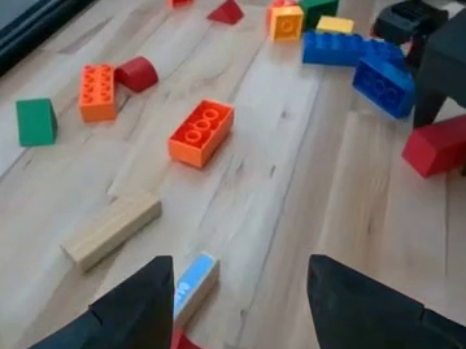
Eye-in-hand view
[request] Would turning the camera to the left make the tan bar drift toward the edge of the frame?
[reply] No
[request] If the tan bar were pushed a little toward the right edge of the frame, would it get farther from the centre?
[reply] No
